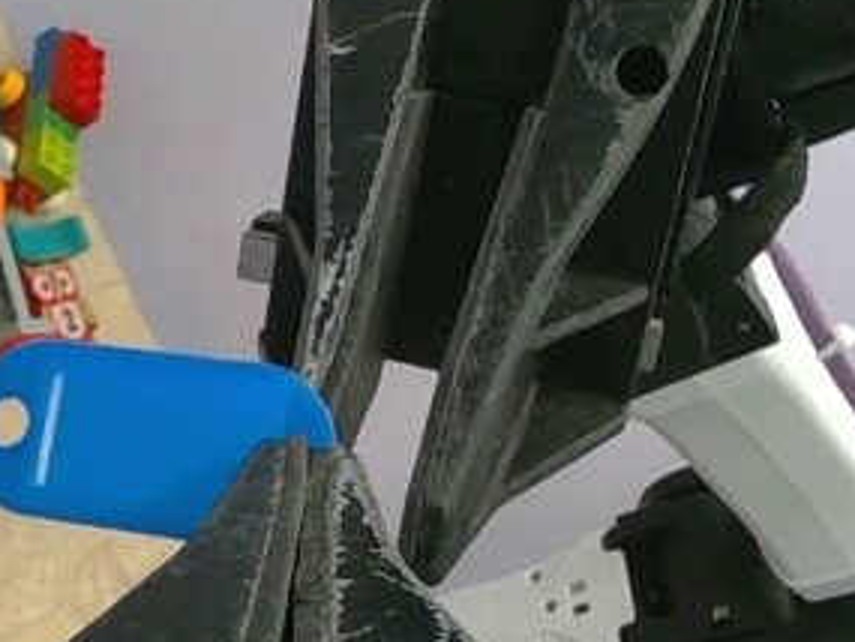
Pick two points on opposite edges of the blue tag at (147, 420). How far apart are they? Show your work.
Physical span: about 2.2 cm
Opposite edges: (135, 532), (155, 351)
Span in pixels = sqrt((155 - 135)^2 + (532 - 351)^2) = 182 px
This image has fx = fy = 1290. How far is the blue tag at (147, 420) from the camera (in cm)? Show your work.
Distance from the camera = focal length * physical span / span in pixels = 1290 * 2.2 / 182 = 15.6 cm
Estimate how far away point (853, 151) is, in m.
0.80
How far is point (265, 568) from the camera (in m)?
0.10
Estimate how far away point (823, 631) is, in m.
0.51
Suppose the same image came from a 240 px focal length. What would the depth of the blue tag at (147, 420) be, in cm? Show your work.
Distance from the camera = focal length * physical span / span in pixels = 240 * 2.2 / 182 = 2.9 cm
